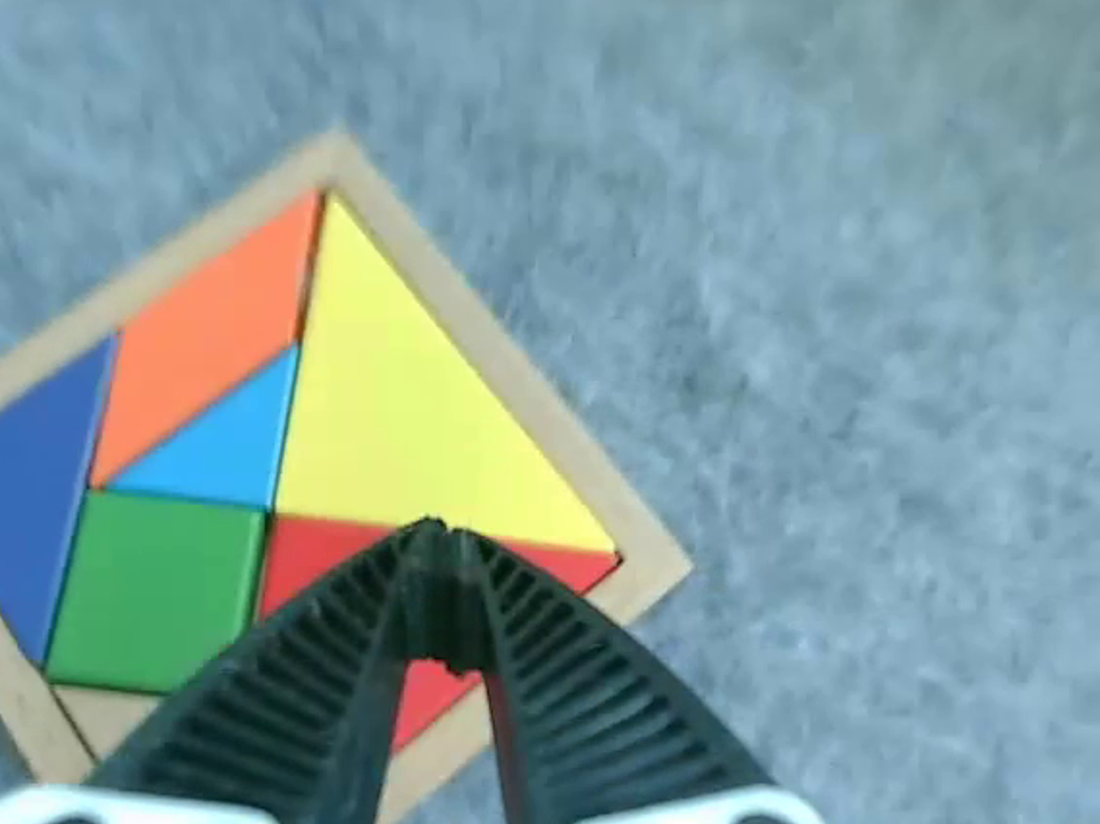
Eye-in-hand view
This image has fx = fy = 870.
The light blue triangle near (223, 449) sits 17.3cm from the camera.
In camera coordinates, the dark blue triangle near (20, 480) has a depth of 17.1cm.
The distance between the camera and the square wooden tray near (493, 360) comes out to 17.9cm.
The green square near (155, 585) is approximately 3.6cm in width.
